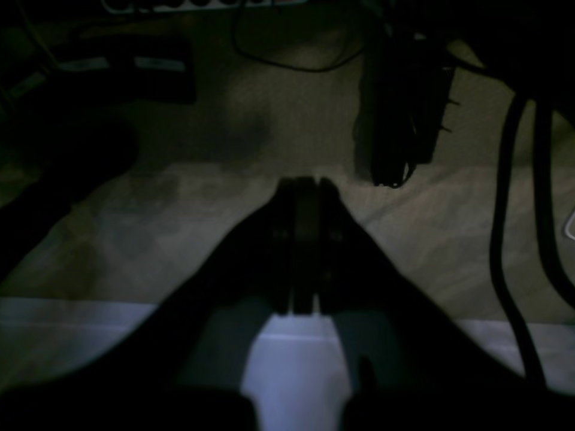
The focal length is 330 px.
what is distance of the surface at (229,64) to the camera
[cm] About 61 centimetres
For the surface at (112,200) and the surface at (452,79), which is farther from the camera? The surface at (112,200)
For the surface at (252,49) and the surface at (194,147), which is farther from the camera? The surface at (194,147)
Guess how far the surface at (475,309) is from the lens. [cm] About 104 centimetres
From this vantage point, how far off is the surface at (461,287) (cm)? About 98 centimetres
